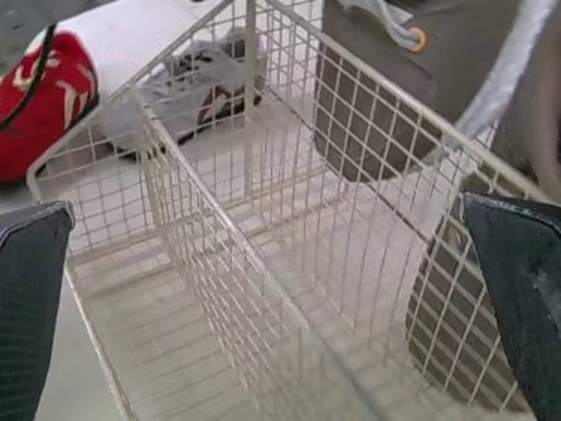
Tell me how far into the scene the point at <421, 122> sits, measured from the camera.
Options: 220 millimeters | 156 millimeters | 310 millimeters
220 millimeters
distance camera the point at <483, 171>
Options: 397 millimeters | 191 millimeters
191 millimeters
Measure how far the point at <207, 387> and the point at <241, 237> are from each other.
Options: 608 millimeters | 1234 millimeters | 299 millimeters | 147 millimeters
147 millimeters
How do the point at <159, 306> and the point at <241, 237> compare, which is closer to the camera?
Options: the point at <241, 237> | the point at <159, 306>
the point at <241, 237>
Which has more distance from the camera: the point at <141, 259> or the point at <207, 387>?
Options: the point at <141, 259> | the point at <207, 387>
the point at <141, 259>
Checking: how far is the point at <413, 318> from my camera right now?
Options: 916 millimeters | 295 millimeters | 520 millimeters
295 millimeters
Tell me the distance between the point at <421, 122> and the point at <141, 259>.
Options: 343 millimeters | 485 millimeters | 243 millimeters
243 millimeters
